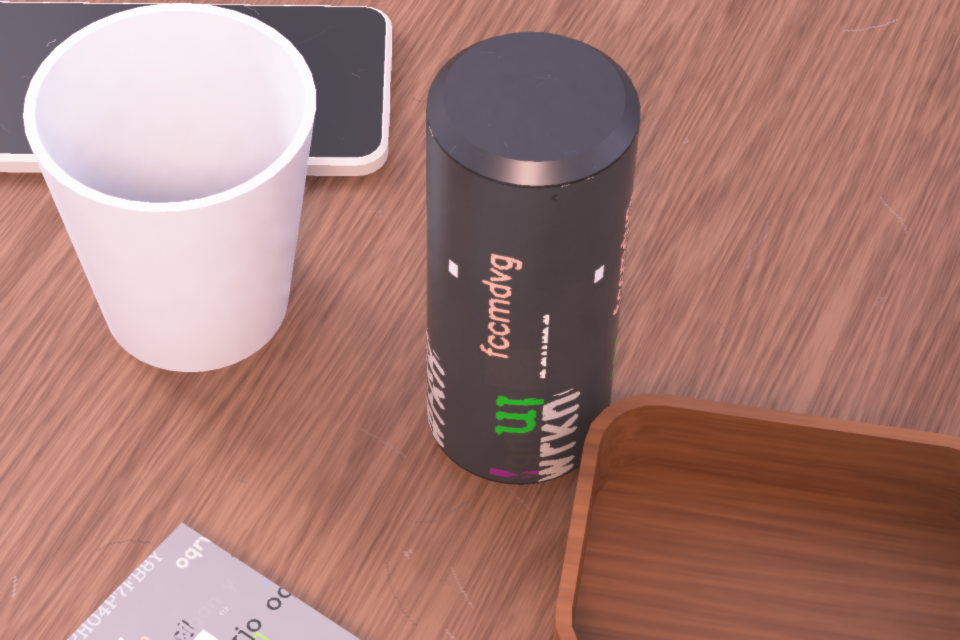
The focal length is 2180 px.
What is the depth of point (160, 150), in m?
0.655
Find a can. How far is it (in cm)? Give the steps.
Position in the image: (525, 249)
Opposite edges: (426, 258), (625, 258)
Size in pixels = 625 - 426 = 199 px
Actual size ≈ 5.2 cm
Depth = focal length * actual size / size in pixels = 2180 * 5.2 / 199 = 57.0 cm
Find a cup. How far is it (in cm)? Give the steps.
Position in the image: (175, 142)
Opposite edges: (128, 10), (269, 339)
Size in pixels = sqrt((269 - 128)^2 + (339 - 10)^2) = 358 px
Actual size ≈ 10.6 cm
Depth = focal length * actual size / size in pixels = 2180 * 10.6 / 358 = 64.5 cm
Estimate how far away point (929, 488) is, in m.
0.611
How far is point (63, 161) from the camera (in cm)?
62.1
